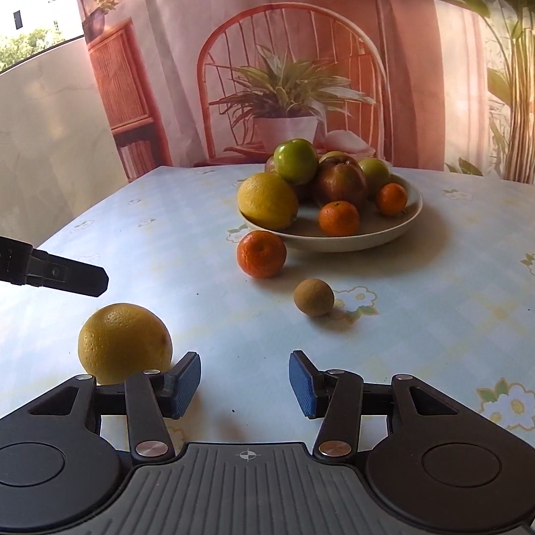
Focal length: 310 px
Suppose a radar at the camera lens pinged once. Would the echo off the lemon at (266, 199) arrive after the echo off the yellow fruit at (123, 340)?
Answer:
yes
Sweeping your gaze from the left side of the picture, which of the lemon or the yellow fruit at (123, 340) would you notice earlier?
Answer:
the yellow fruit
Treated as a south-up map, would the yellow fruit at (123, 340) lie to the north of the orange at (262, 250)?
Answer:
yes
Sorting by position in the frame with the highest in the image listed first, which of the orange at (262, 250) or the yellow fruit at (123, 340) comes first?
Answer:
the orange
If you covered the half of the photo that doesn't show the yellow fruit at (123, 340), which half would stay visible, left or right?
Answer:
left
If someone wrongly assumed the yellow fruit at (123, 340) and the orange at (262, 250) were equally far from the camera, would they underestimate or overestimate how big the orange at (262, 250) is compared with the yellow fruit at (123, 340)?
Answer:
underestimate
